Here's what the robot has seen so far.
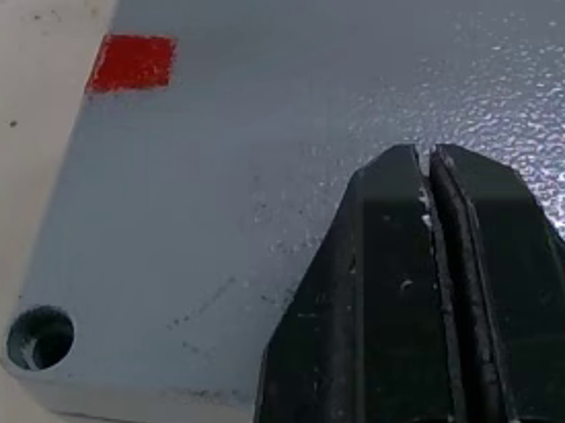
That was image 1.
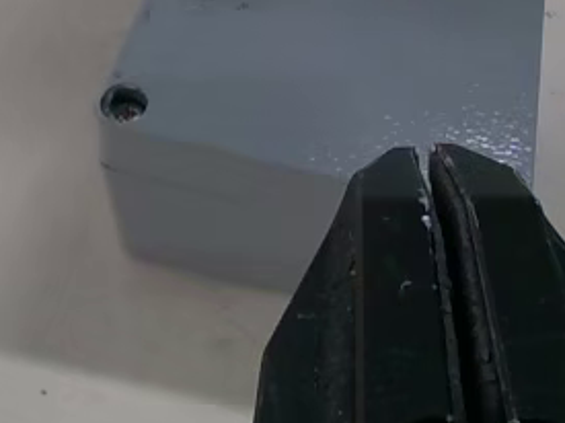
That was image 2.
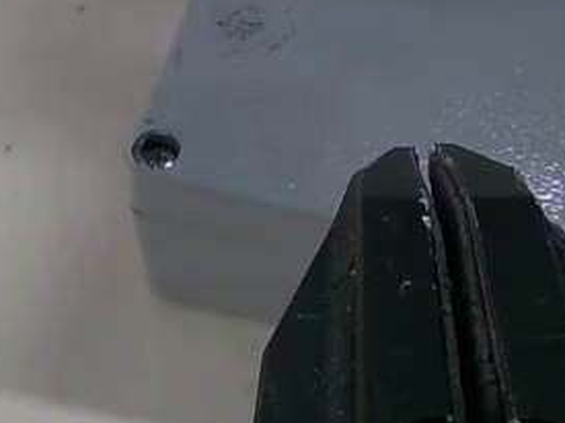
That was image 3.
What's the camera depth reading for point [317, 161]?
5 inches.
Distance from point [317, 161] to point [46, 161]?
3 inches.
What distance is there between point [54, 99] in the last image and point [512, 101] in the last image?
4 inches.
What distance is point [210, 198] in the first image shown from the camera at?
4 inches.
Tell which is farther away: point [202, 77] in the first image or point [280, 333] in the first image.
Point [202, 77] in the first image.
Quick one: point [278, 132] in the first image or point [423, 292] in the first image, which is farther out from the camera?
Point [278, 132] in the first image.
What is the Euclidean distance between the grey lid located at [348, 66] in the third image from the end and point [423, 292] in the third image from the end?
2 inches.
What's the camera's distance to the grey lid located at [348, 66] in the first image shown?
4 inches.
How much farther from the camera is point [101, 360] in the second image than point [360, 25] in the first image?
2 inches.
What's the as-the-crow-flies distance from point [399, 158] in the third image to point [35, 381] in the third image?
4 inches.
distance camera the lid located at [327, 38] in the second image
6 inches.
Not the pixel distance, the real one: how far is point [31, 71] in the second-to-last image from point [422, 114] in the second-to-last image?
4 inches.
